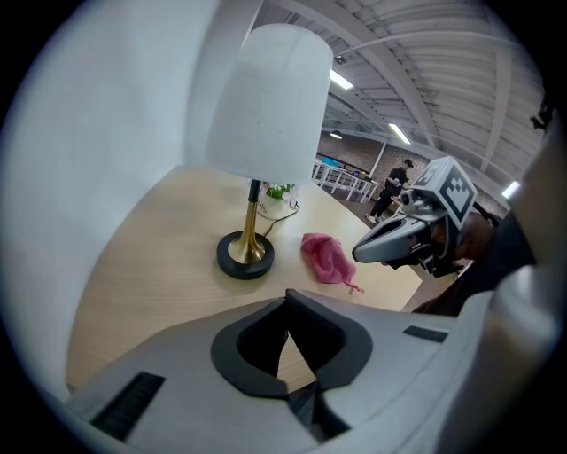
Input: Please report the distance between the lens and the cloth at column 328, row 258. Reply in plain English.
Output: The camera depth at the cloth at column 328, row 258 is 30.8 cm.
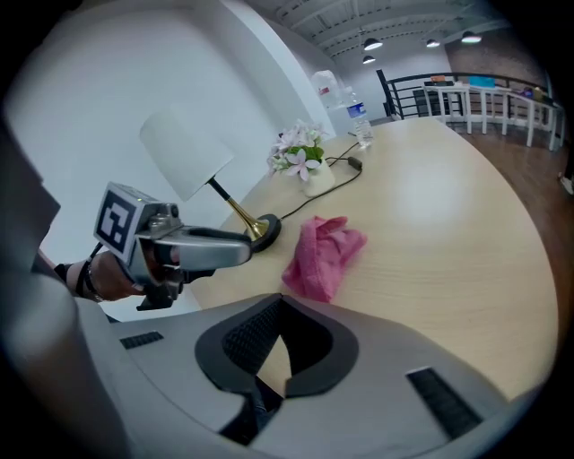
Input: Please report the distance between the lens and the spot at column 395, row 257. Reply in plain English.
Output: The camera depth at the spot at column 395, row 257 is 17.0 cm.
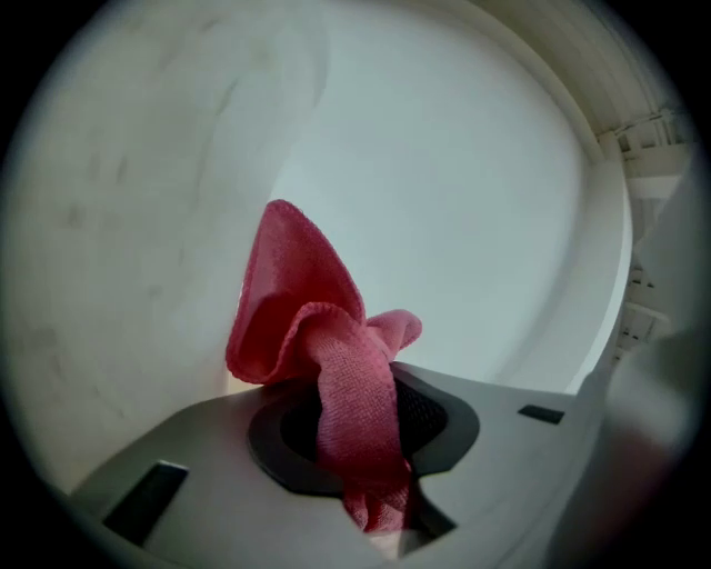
Input: Please report the distance between the lens and the spot at column 348, row 166. Reply in plain English.
Output: The camera depth at the spot at column 348, row 166 is 36.6 cm.
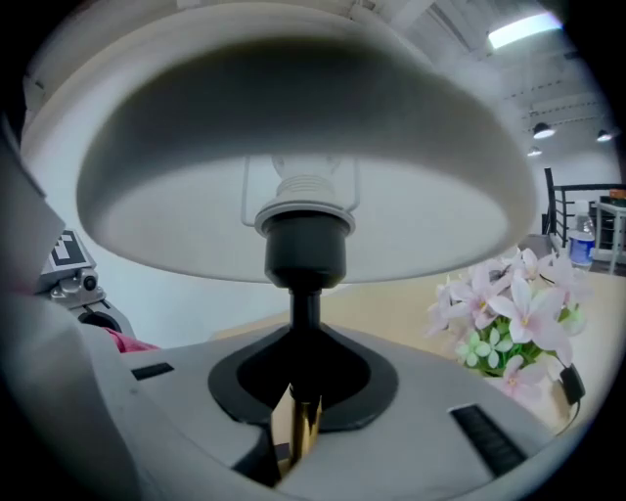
Input: Please report the distance between the lens and the black socket at column 303, row 246. Reply in plain English.
Output: The camera depth at the black socket at column 303, row 246 is 7.1 cm.
